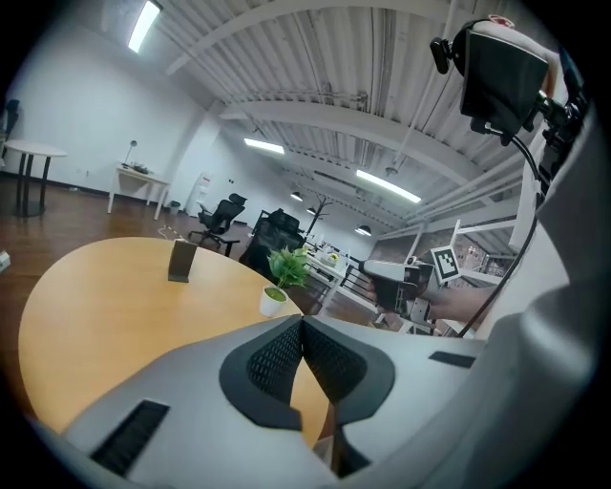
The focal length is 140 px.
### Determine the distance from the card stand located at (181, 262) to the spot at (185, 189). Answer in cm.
376 cm

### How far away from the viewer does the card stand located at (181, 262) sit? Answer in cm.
45 cm

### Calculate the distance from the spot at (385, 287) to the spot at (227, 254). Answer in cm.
127 cm

